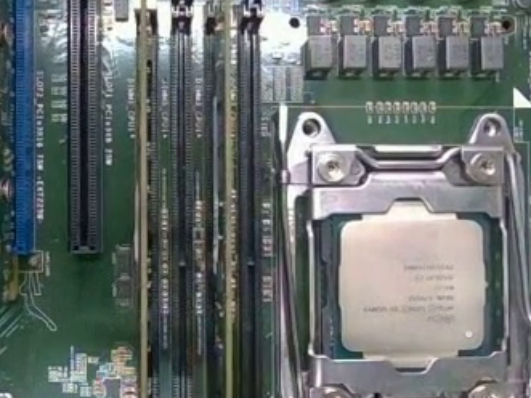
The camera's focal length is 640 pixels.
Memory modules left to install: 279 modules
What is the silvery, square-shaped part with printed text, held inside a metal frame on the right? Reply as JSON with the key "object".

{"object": "processor"}

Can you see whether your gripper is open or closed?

No, none of my gripper is visible in this view.

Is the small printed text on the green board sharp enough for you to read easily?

No, the image is somewhat blurry, so most of the small print is hard to read.

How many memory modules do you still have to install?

279 modules

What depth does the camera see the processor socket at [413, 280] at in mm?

About 187 millimetres

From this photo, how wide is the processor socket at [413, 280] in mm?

About 45 millimetres

